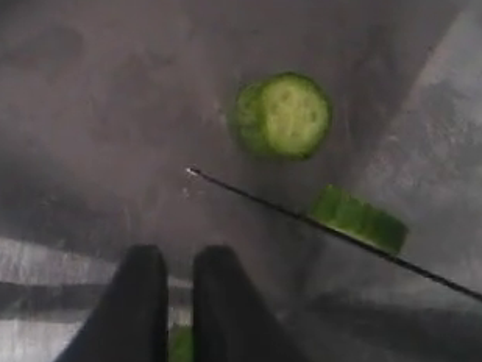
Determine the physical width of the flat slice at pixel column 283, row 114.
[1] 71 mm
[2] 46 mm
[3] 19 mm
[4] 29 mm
[4] 29 mm
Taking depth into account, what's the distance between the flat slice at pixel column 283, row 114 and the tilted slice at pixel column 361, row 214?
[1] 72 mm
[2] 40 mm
[2] 40 mm
